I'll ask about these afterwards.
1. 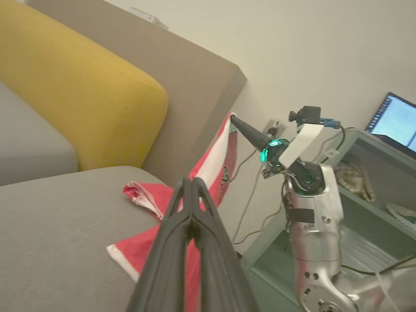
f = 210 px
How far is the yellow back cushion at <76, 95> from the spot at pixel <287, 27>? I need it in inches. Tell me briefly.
Close to 42.5 in.
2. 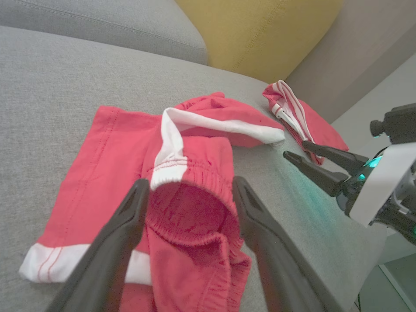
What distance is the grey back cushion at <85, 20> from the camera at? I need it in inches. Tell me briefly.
Close to 16.8 in.
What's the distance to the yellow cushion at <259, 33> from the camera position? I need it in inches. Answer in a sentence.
The depth is 24.9 in.
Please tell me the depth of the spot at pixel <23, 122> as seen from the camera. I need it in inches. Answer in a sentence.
It's roughly 6.3 in from the lens.
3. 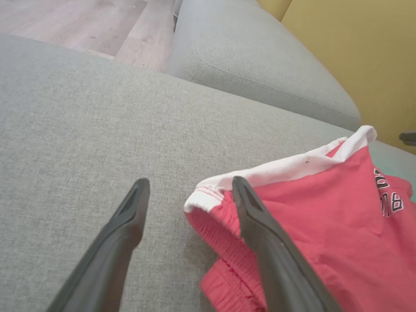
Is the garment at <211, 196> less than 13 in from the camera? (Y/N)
Y
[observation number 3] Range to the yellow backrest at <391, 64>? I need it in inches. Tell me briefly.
Roughly 26.7 in.
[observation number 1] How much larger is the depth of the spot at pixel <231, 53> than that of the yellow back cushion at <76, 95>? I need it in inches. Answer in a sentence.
That's about 17.5 in.
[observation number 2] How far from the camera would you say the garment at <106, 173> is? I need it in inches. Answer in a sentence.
The garment at <106, 173> sits about 6.3 in away.
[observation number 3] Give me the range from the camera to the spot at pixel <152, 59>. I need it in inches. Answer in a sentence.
That's 45.9 in.
